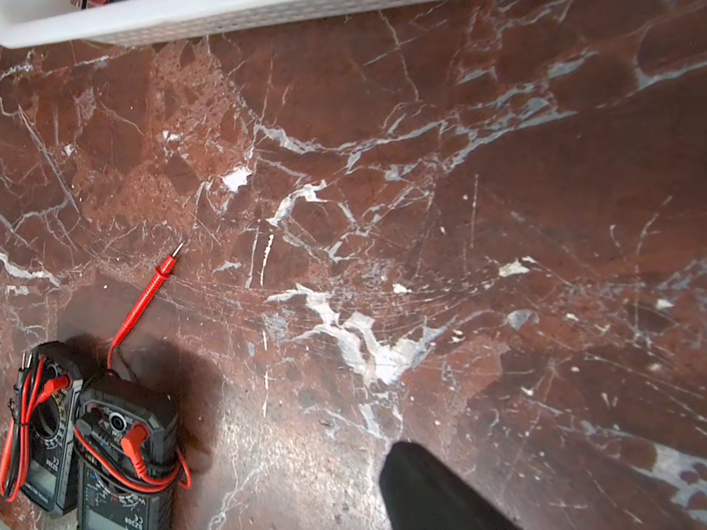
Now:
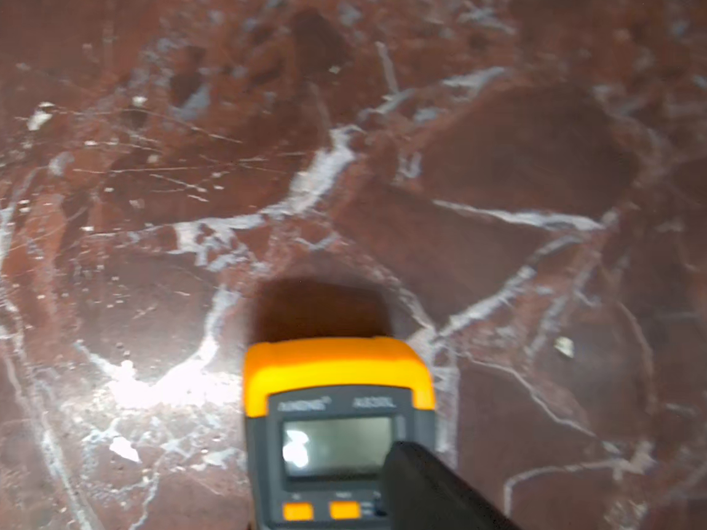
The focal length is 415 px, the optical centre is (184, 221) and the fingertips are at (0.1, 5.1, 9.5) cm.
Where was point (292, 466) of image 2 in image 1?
out of view
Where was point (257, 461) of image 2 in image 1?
out of view
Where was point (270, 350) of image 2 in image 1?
out of view
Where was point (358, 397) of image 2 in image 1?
out of view
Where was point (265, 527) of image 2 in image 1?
out of view
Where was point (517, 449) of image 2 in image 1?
out of view
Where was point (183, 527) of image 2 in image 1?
out of view
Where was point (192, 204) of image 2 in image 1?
[695, 437]
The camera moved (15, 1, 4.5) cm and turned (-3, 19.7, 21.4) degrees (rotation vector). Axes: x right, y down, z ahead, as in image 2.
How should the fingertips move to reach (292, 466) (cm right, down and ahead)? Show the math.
Same point in image 1: out of view, so can't triangulate
Depth ≈ 15.6 cm
Right of the camera ≈ 4.1 cm
Down from the camera ≈ 8.6 cm
Offset = (right, down, depth) - fingertips = (4.1, 8.6, 15.6) - (0.1, 5.1, 9.5) = (4.0, 3.5, 6.1) cm
Between the fingers? no
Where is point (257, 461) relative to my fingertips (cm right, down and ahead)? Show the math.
Same point in image 1: out of view, so can't triangulate
Depth ≈ 15.5 cm
Right of the camera ≈ 2.8 cm
Down from the camera ≈ 8.3 cm
Offset = (right, down, depth) - fingertips = (2.8, 8.3, 15.5) - (0.1, 5.1, 9.5) = (2.7, 3.2, 6.0) cm
Between the fingers? no
